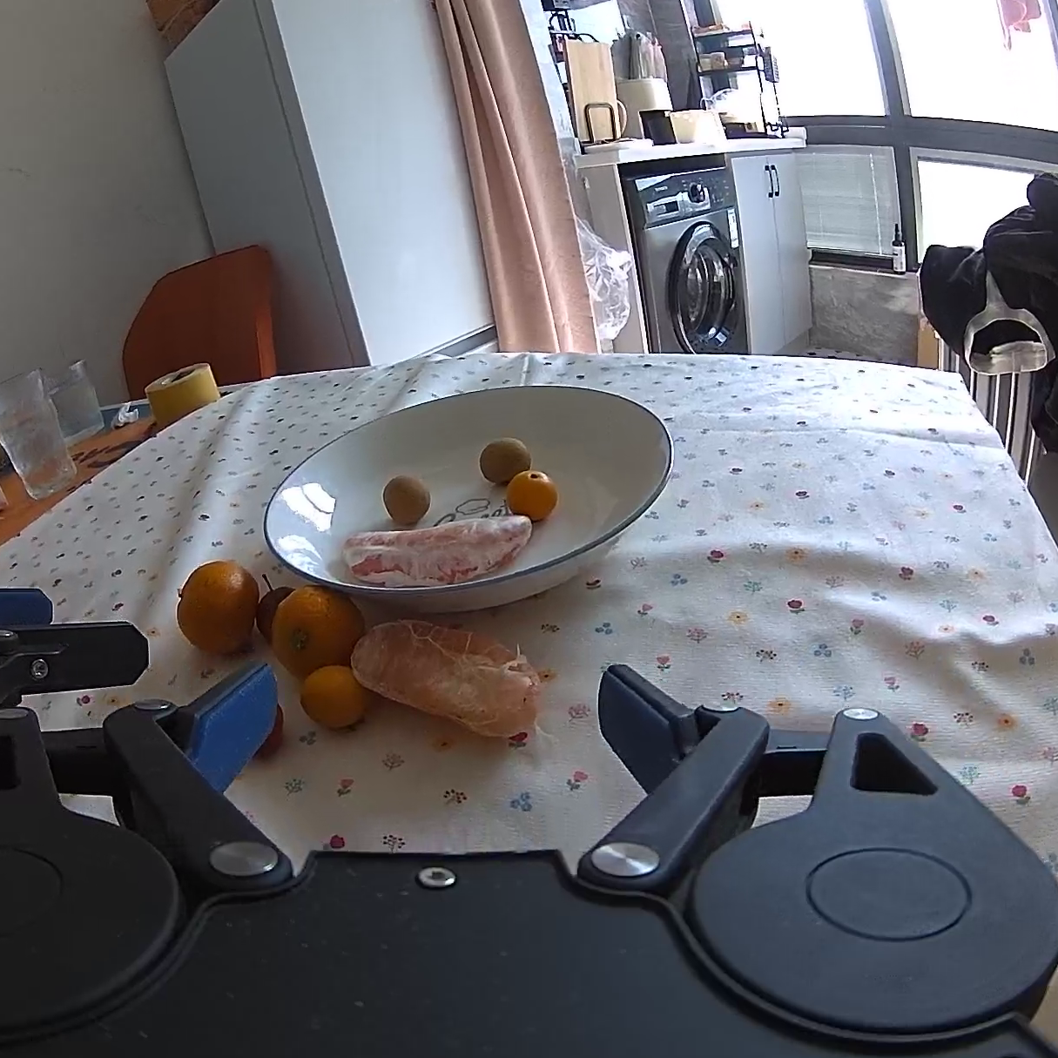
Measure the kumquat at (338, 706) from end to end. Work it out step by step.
Actual size ≈ 2.5 cm
Edges: (314, 671), (353, 727)
Apparent size = √((353 - 314)² + (727 - 671)²) = 68 px
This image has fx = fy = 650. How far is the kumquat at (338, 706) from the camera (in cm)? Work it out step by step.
Distance from the camera = focal length · actual size / apparent size = 650 · 2.5 / 68 = 23.9 cm
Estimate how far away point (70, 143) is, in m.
1.13
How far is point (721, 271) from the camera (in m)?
1.80
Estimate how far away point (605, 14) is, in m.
2.11
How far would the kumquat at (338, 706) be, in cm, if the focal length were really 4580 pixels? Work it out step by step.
Distance from the camera = focal length · actual size / apparent size = 4580 · 2.5 / 68 = 168.4 cm
